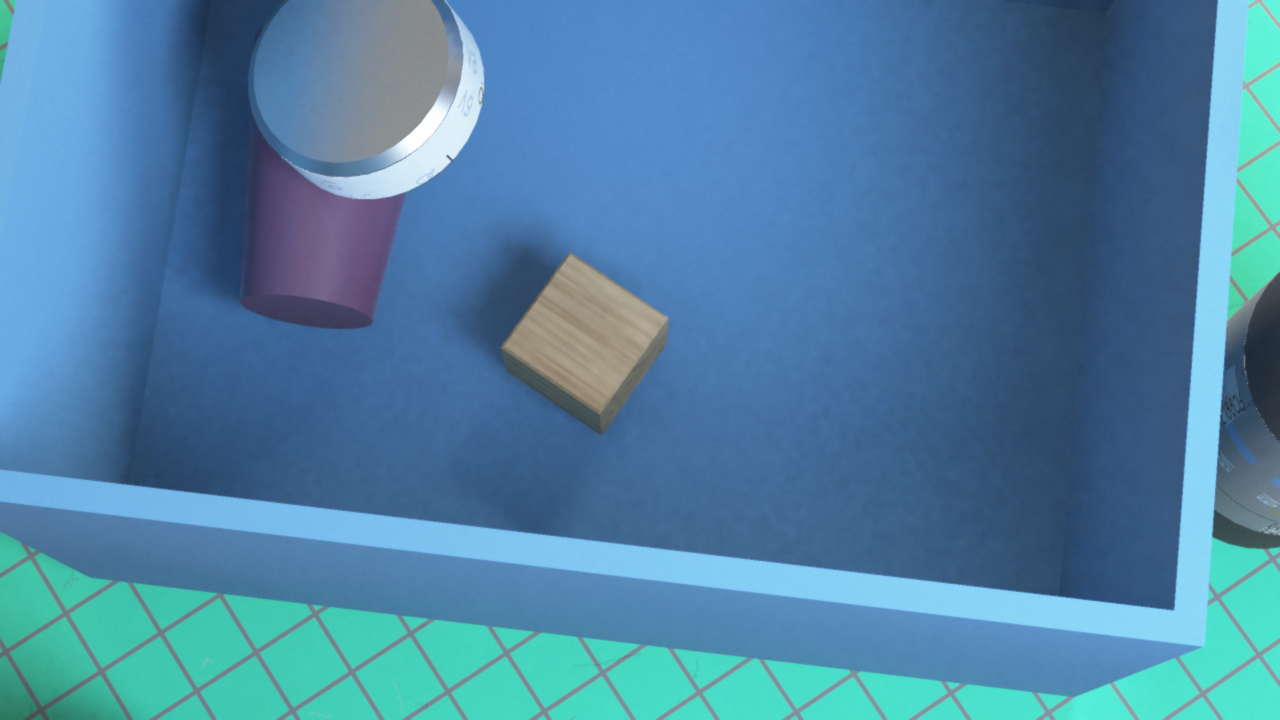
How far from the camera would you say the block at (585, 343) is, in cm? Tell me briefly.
Somewhere near 89.8 centimeters.
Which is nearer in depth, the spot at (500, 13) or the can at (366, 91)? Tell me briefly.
Closer: the can at (366, 91)
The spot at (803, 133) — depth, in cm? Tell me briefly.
The camera is 96.6 centimeters from the spot at (803, 133).
